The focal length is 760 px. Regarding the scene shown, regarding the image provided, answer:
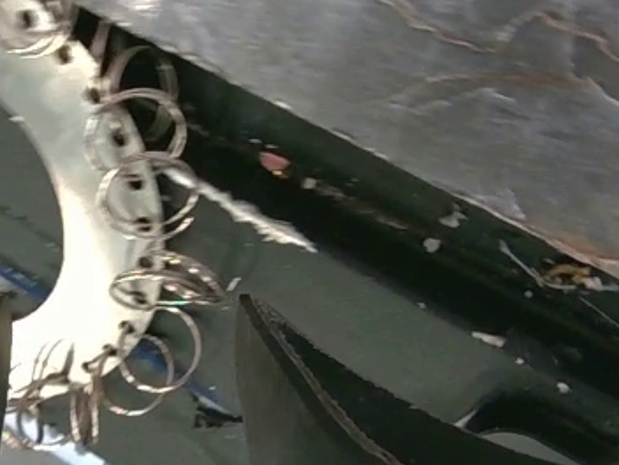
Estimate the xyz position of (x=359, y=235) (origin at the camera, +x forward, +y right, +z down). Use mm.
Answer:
(184, 11, 1)

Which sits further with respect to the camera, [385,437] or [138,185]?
[138,185]

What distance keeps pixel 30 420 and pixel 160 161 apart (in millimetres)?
116

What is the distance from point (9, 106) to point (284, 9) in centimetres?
7.1

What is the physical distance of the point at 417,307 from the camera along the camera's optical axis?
0.596 ft

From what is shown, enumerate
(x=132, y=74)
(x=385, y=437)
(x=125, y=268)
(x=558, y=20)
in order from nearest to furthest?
(x=385, y=437), (x=558, y=20), (x=132, y=74), (x=125, y=268)

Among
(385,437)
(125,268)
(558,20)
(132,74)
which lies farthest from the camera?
(125,268)

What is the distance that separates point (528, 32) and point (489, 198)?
0.111 ft

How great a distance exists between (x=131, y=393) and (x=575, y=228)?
126mm

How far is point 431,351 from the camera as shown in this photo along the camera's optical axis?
0.186 m

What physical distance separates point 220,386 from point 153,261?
44 mm

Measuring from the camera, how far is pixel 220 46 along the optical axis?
0.160 metres

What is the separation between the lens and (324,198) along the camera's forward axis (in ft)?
0.607

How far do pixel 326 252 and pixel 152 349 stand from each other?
6.2 centimetres

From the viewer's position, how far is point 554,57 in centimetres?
14.7

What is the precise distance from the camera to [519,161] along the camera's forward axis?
0.520ft

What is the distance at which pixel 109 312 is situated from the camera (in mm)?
199

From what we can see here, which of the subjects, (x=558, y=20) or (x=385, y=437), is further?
(x=558, y=20)

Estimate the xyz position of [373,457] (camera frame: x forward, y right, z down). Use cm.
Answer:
(7.7, 0.6, 2.2)

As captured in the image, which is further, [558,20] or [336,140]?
[336,140]

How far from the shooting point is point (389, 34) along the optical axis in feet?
0.495

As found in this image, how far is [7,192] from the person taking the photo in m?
0.195

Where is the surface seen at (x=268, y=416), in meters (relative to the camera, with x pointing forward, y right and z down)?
(0.117, -0.007, 0.028)
